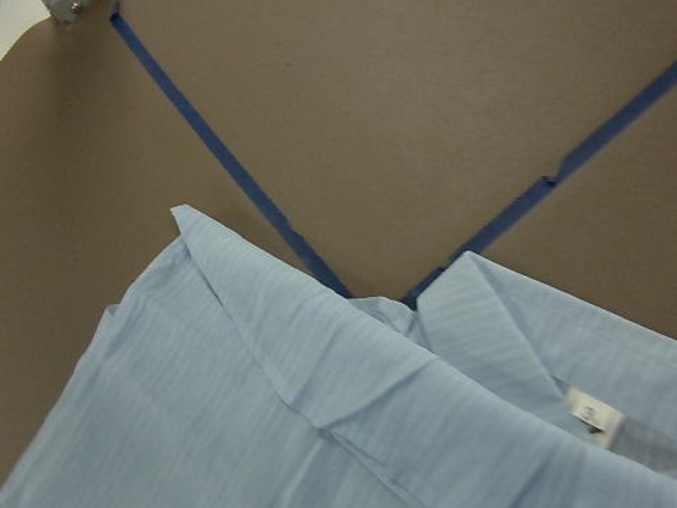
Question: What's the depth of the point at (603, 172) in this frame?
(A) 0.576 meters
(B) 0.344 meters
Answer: (B)

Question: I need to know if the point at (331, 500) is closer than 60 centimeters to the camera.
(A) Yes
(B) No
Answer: (A)

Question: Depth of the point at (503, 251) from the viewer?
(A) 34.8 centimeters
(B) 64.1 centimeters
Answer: (A)

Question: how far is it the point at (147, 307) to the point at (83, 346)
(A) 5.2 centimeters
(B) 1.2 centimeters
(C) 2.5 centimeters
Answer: (A)

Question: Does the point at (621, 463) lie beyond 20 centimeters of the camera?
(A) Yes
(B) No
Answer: (A)

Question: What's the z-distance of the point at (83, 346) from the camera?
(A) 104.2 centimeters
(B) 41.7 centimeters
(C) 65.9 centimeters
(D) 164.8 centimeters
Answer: (B)

